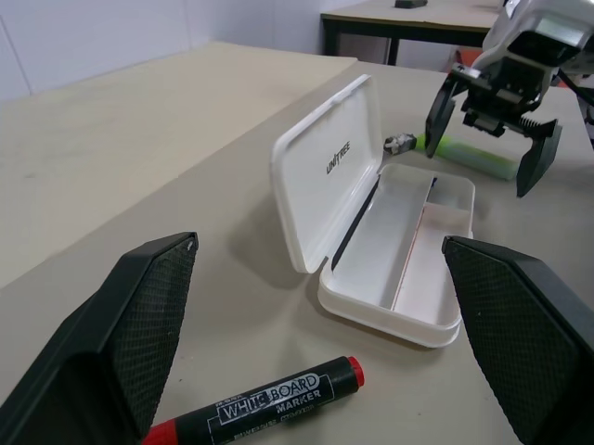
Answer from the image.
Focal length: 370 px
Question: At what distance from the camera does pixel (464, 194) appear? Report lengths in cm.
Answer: about 31.5 cm

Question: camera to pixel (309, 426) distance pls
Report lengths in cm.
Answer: about 17.1 cm

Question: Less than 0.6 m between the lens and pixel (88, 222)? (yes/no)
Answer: yes

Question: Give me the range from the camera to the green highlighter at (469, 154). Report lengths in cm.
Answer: about 37.1 cm

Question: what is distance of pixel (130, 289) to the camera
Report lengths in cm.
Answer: about 6.6 cm

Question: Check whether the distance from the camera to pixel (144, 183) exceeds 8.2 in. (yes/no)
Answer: yes

